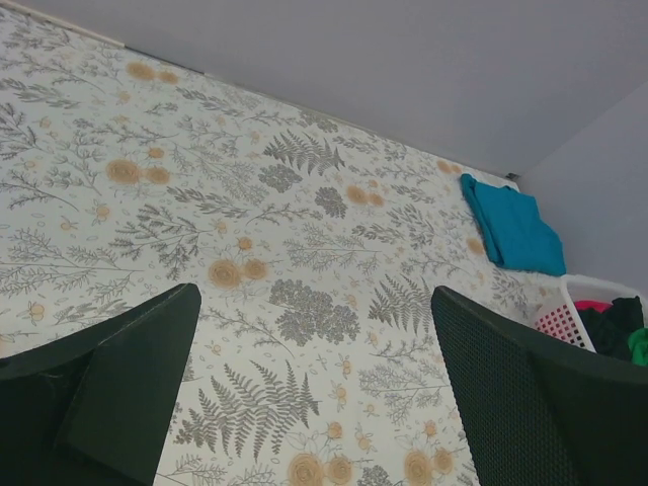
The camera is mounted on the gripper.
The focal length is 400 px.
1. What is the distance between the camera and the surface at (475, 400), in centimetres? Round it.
Roughly 11 centimetres.
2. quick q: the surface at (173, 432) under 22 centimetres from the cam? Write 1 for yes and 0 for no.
0
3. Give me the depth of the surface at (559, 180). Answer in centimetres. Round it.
Maybe 92 centimetres.
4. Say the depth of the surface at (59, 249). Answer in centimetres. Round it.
Close to 41 centimetres.
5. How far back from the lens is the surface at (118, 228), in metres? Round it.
0.45 metres or so.
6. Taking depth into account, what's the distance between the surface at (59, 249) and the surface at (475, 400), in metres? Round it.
About 0.43 metres, straight-line.
